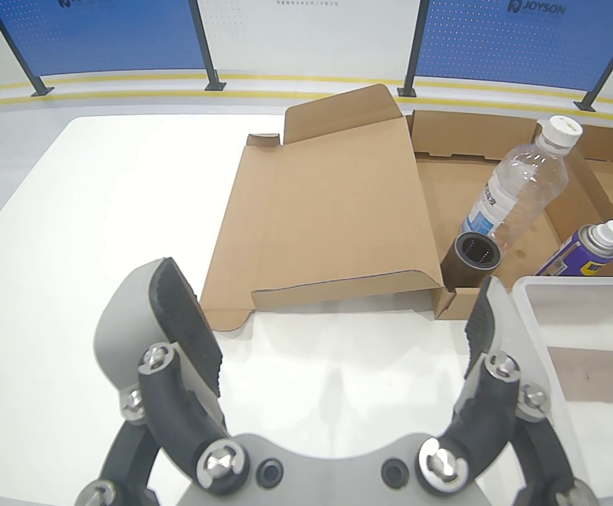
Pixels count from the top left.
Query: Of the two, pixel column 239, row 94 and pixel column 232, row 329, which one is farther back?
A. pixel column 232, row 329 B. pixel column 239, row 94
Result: B. pixel column 239, row 94
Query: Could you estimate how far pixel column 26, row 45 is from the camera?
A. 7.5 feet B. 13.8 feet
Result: A. 7.5 feet
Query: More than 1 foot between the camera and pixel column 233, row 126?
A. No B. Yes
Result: B. Yes
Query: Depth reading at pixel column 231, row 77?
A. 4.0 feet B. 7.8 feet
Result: B. 7.8 feet
